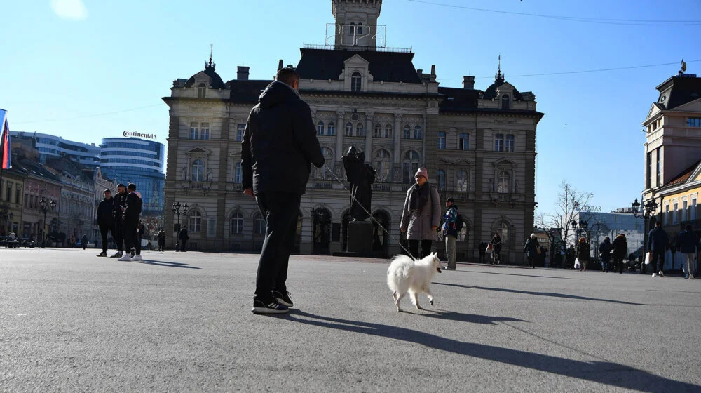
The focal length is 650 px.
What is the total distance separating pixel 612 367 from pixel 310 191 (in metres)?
53.3

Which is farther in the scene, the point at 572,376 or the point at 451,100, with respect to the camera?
the point at 451,100

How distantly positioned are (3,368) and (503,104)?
63.1 m

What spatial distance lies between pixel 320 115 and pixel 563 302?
169ft

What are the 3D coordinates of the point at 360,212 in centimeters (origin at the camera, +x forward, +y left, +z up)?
(2553, -40, -62)

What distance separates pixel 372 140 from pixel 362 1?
60.4ft

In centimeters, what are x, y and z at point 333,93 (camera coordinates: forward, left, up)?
(5838, 154, 918)

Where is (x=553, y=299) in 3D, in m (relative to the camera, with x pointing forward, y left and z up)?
(9.05, -2.81, -1.42)

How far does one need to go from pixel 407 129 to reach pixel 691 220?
24.7 metres

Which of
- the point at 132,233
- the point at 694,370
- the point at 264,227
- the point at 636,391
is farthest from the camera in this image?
the point at 264,227

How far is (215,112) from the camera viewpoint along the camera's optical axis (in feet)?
199

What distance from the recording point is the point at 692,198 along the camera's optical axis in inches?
2116

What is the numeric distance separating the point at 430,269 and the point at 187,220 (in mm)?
54947

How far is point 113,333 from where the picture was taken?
454 cm

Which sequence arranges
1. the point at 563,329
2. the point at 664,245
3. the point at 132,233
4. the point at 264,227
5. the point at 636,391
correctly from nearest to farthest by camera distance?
the point at 636,391 < the point at 563,329 < the point at 132,233 < the point at 664,245 < the point at 264,227

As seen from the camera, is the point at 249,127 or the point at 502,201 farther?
the point at 502,201

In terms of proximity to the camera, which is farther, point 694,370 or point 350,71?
point 350,71

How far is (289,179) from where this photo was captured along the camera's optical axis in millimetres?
5852

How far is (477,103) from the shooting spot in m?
63.8

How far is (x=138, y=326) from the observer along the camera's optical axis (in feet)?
16.0

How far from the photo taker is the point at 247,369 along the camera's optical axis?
11.7ft

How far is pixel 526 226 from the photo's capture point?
60.4 m

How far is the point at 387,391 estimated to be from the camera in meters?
3.23
